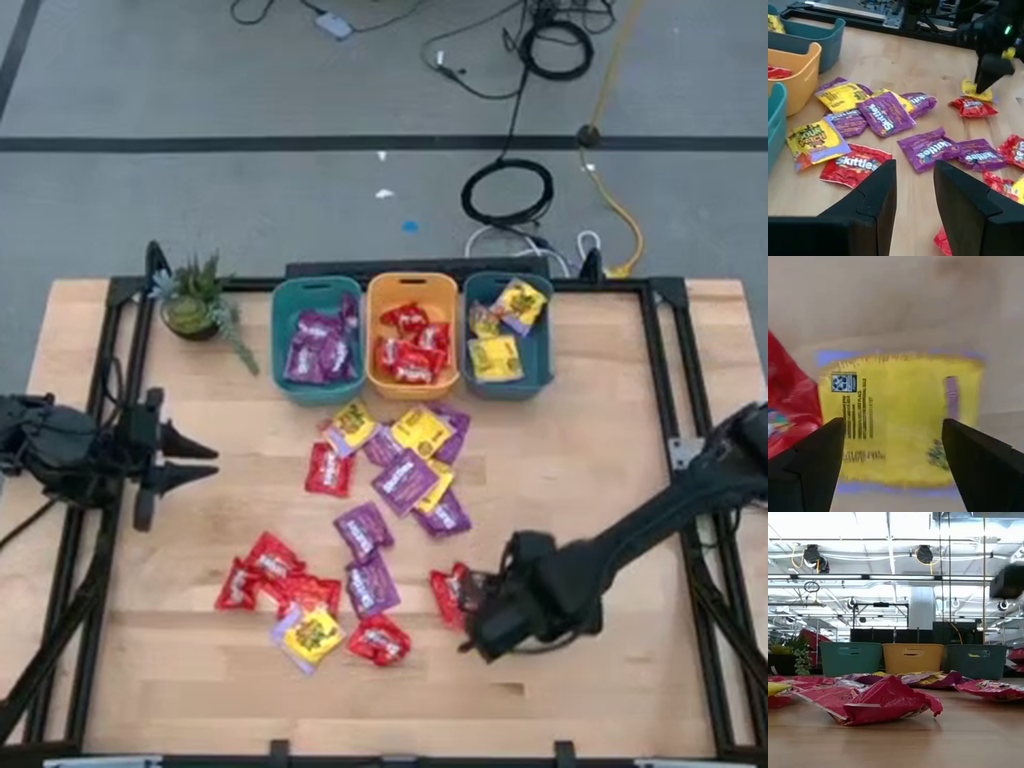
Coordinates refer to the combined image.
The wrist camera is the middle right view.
how much further forward from the fingertips to the yellow packet at x=897, y=423 around 1.0cm
